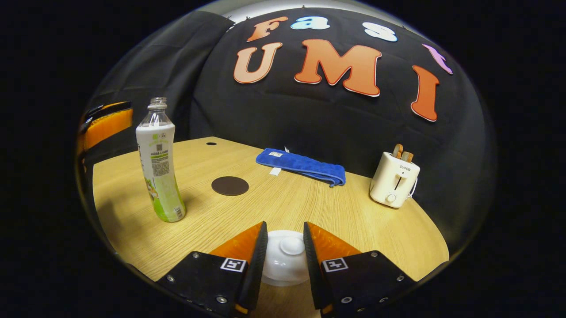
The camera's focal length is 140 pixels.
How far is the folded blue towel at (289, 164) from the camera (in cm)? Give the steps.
Actual size ~ 32.1 cm
Endpoints: (257, 156), (345, 178)
Apparent size = sqrt((345 - 257)**2 + (178 - 156)**2) = 91 px
Distance from the camera = focal length * actual size / apparent size = 140 * 32.1 / 91 = 49.4 cm
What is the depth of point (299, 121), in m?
0.539
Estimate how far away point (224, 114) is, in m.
0.673
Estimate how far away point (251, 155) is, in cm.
55.7
